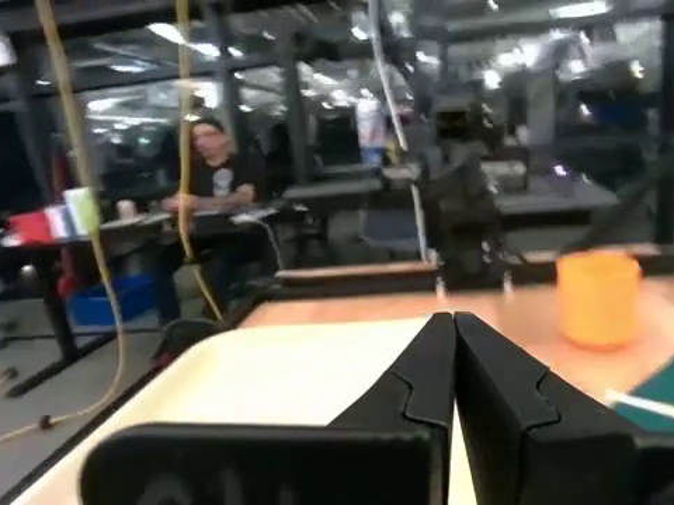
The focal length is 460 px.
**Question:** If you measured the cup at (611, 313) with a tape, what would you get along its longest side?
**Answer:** about 11.7 centimeters

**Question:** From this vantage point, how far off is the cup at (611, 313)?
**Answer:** about 48.4 centimeters

